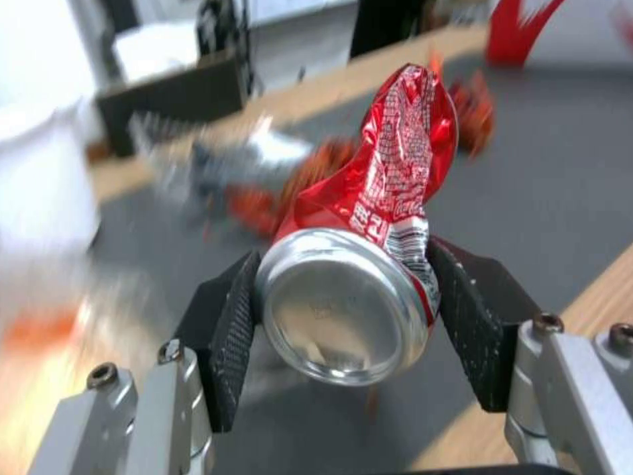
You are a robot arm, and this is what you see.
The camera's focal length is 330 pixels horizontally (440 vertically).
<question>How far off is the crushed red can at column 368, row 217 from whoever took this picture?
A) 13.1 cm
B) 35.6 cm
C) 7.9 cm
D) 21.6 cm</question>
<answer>A</answer>
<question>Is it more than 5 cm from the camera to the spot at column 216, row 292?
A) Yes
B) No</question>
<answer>A</answer>
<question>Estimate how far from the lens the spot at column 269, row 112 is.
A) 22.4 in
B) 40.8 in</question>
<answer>A</answer>
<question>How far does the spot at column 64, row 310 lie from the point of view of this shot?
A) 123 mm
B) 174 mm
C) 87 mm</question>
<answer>A</answer>
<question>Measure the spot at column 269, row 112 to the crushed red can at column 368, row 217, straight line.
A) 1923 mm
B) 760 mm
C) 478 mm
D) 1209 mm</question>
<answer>C</answer>
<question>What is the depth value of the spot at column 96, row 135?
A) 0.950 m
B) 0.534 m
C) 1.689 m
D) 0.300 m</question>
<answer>B</answer>
